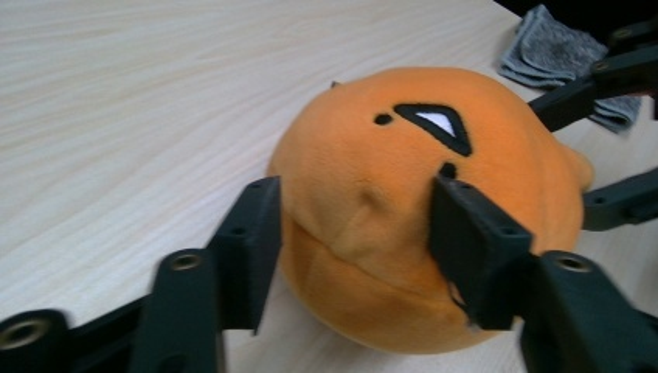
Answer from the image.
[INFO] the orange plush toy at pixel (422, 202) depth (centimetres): 9.8
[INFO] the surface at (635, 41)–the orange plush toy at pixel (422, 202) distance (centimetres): 16.7
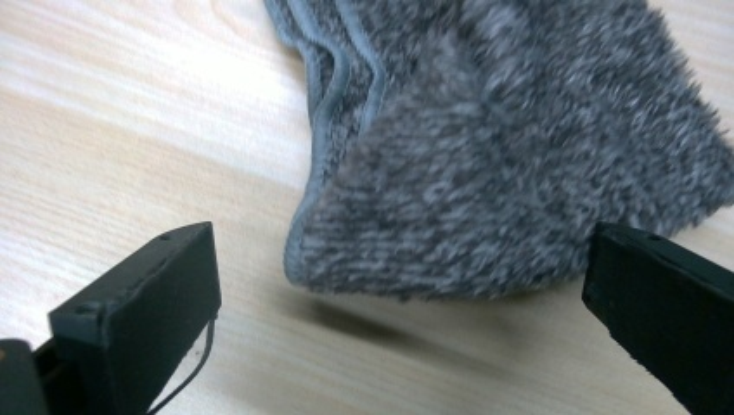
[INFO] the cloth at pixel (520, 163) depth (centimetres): 9.9
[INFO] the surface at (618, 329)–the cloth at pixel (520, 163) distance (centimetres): 4.4
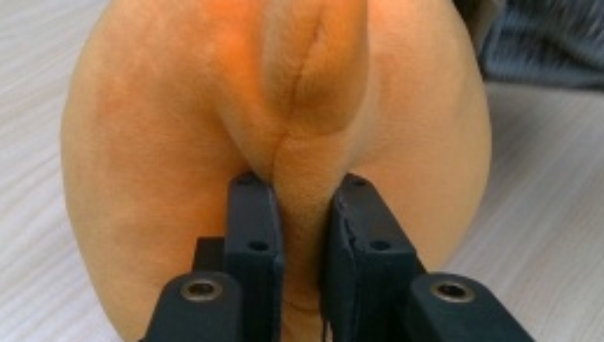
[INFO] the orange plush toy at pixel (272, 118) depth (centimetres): 9.1
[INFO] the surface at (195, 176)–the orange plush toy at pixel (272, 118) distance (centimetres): 2.2
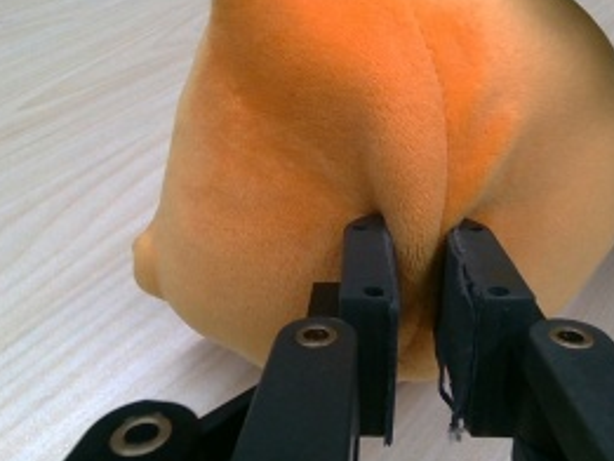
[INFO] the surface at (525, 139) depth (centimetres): 9.4
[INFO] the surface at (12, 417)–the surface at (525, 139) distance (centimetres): 17.1
